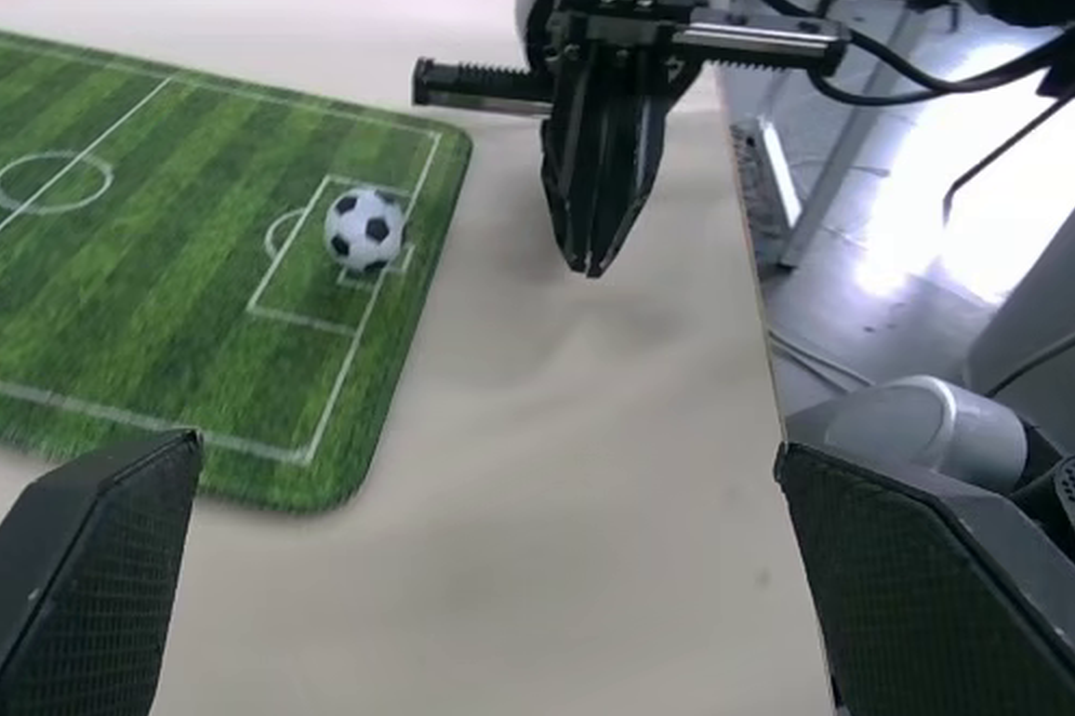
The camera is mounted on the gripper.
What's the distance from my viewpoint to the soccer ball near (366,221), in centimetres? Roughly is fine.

22

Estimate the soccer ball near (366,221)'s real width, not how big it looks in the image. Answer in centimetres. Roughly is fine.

2

